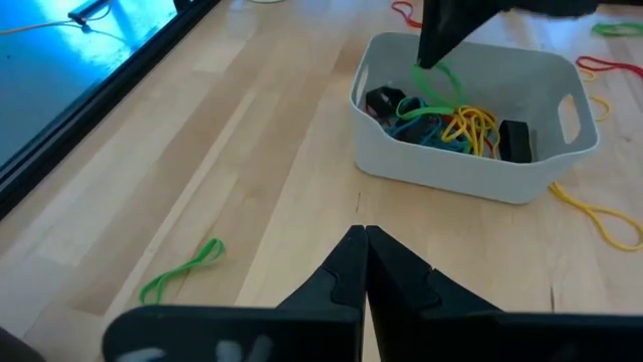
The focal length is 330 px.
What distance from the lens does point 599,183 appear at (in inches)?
12.50

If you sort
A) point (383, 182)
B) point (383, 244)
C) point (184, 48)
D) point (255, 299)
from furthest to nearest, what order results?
point (184, 48) → point (383, 182) → point (255, 299) → point (383, 244)

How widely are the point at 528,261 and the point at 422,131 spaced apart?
149 millimetres

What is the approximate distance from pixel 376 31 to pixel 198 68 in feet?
0.88

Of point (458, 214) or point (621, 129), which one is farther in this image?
point (621, 129)

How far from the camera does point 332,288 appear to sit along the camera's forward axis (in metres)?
0.06

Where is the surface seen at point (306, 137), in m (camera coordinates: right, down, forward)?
(-0.019, -0.052, 0.358)

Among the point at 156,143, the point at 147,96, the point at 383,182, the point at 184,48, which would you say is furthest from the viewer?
the point at 184,48

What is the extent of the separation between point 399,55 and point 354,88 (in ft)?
0.33

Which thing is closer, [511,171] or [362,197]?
[511,171]

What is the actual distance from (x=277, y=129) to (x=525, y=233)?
26.5 centimetres

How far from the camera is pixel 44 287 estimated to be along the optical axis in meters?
0.26

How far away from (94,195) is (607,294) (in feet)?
1.48

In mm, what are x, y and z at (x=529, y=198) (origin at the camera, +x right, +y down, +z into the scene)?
(184, 12, 289)

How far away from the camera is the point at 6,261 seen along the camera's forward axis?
0.27m

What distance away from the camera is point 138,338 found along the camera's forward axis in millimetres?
36

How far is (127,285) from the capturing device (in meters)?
0.26

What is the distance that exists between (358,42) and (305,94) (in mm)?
143

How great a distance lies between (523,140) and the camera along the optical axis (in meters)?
0.32

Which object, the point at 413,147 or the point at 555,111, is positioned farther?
the point at 555,111

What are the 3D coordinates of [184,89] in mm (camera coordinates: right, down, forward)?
(-177, -120, 410)

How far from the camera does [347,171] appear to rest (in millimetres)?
328

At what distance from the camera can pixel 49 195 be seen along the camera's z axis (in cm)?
31.1
